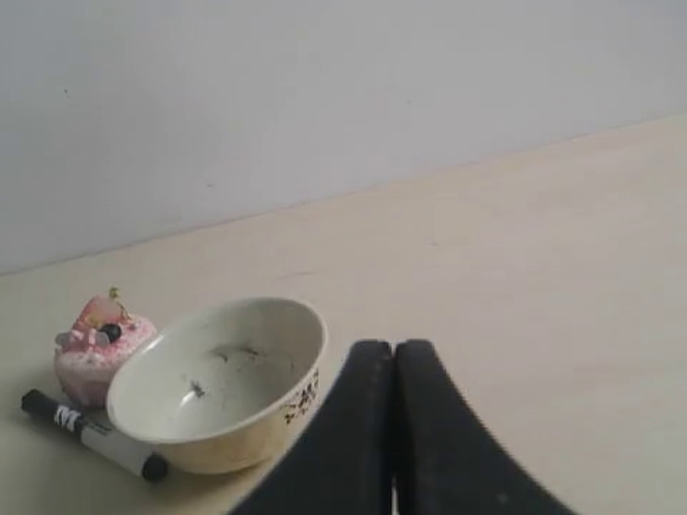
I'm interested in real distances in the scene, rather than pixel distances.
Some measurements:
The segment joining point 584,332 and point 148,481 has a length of eleven inches.
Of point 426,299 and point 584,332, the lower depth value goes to point 584,332.
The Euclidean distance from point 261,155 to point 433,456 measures twenty-five inches.
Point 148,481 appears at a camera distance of seventeen inches.
